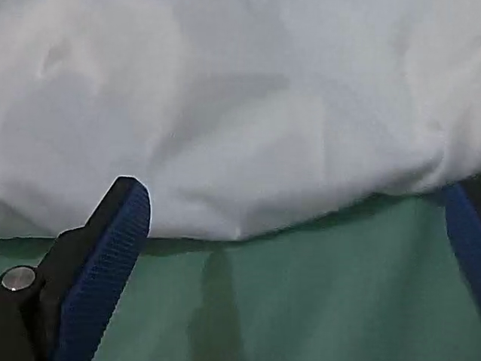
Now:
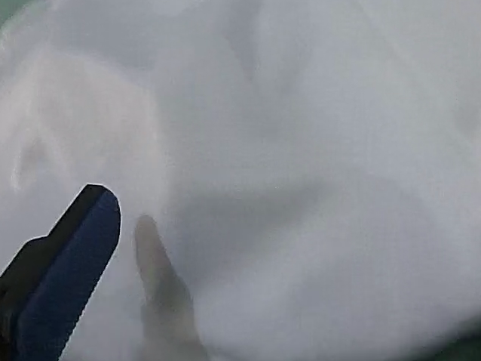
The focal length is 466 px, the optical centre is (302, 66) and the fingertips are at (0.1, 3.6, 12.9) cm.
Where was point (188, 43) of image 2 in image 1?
out of view
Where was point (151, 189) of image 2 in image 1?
[160, 80]
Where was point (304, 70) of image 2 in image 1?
[283, 4]
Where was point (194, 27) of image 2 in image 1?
out of view
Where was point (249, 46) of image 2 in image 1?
out of view
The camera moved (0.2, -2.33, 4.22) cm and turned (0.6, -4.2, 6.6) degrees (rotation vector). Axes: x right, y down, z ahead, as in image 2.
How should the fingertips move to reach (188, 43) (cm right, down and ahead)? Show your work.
In image 1: out of view, so can't triangulate
Depth ~ 16.3 cm
Right of the camera = (x - centre x) * depth / focal length = (188 - 302) * 16.3 / 466 = -4.0 cm
Down from the camera = (y - centre y) * depth / focal length = (43 - 66) * 16.3 / 466 = -0.8 cm
From the fingertips = (right, down, depth) - fingertips = (-4.0, -0.8, 16.3) - (0.1, 3.6, 12.9) = (-4.1, -4.4, 3.4) cm
Is that point where the fingertips would close? no
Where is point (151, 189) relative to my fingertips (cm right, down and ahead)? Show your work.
In image 1: (160, 80)
Lens distortion: significant, but it mostly cancels in the depth
Without the rotation = (160, 80) rotated by (-0.6, 4.2, -6.6) degrees = (199, 99)
Shift in y = 99 - 189 = -90 px
Pixels from centre = 99 - 66 = 33 px
Depth = (focal length * move down - pixels from centre * move ahead) / shift = (466 * (-2.33) - 33 * 4.22) / (-90) = (-1085.78 - 139.26) / (-90) = -1225.04 / (-90) = 13.6 cm
Right of the camera ~ -4.7 cm
Down from the camera ~ 3.8 cm
From the fingertips = (right, down, depth) - fingertips = (-4.7, 3.8, 13.6) - (0.1, 3.6, 12.9) = (-4.8, 0.2, 0.7) cm
Is that point where the fingertips would close? maybe
